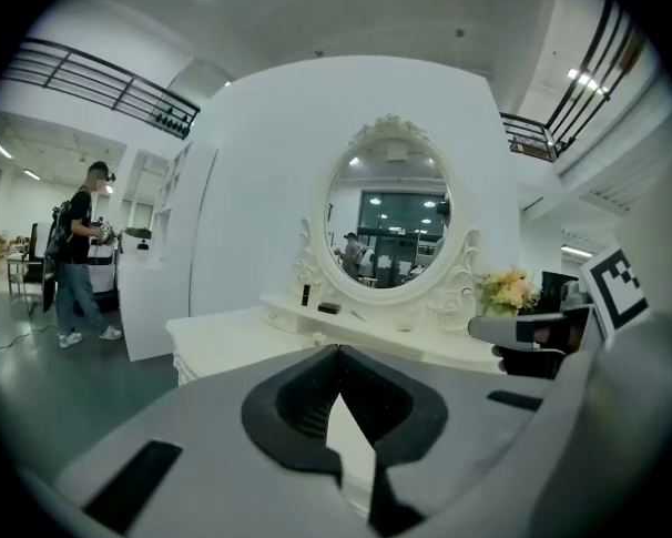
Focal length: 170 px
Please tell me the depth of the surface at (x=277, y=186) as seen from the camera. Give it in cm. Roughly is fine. 79
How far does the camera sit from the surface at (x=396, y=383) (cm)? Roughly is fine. 6
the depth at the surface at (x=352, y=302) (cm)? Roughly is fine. 55
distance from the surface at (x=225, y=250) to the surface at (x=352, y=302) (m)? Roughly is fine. 0.91
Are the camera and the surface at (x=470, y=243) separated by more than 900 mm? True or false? False
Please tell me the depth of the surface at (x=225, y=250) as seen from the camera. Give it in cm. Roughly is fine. 98
